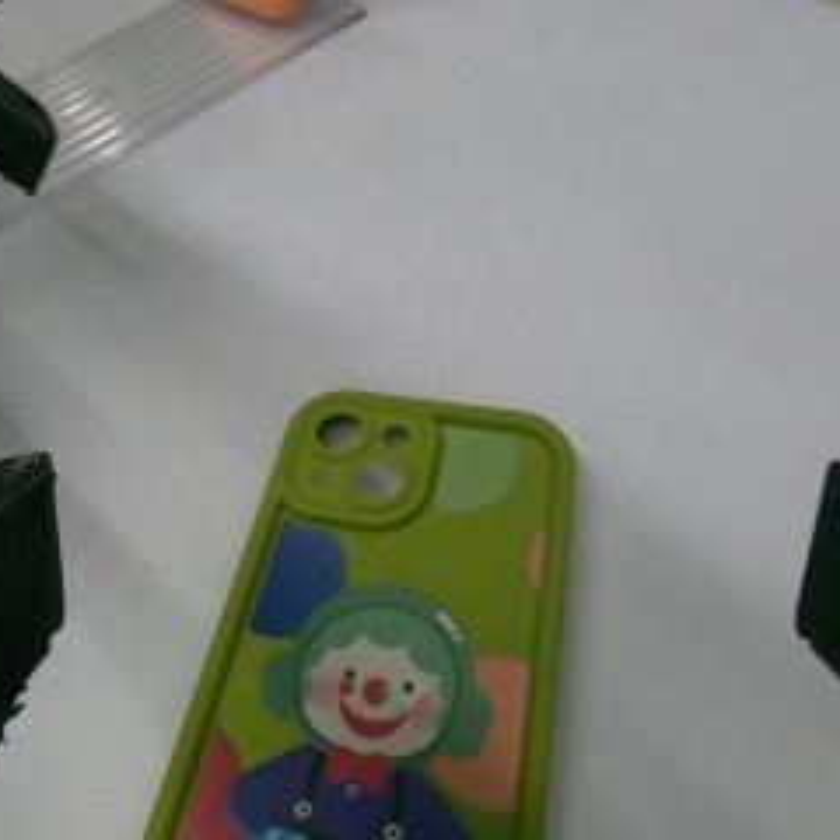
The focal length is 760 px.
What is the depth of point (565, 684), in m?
0.169
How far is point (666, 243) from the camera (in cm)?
25.0
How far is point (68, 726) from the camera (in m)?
0.175
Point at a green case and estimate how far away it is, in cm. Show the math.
Location: (372, 722)
Opposite edges: (224, 612), (559, 643)
Span in pixels = √((559 - 224)² + (643 - 612)²) = 336 px
Physical span ≈ 7.5 cm
Depth = focal length × physical span / span in pixels = 760 × 7.5 / 336 = 17.0 cm
